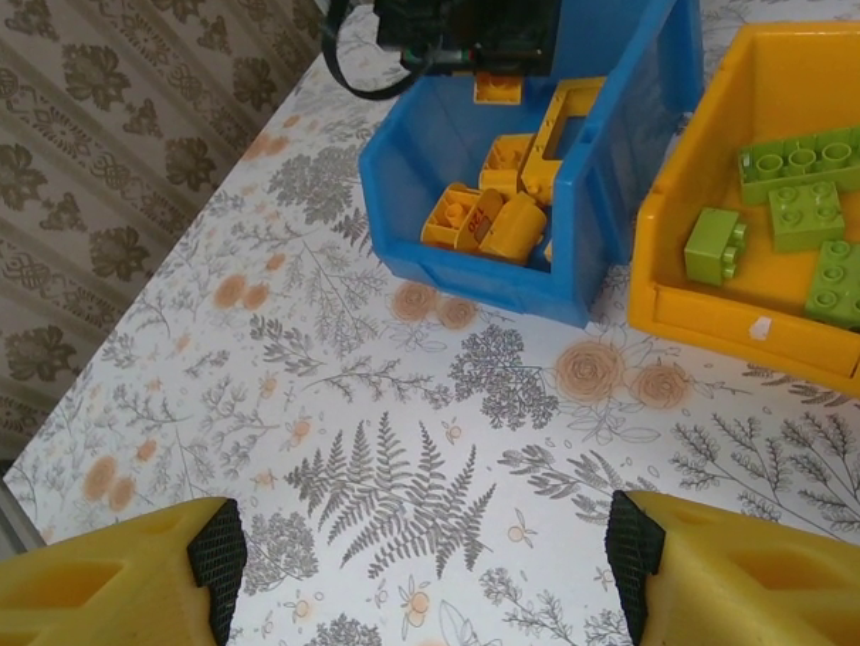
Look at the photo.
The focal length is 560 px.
Question: Say how far the tool tip is from the small lime-green studded plastic brick near (715, 244). Use m. Digits only.
Answer: 0.273

Question: How far does the green lego near (806, 217) sit to either side of the jaws? Use m. Digits only. Positive means right.
Answer: 0.212

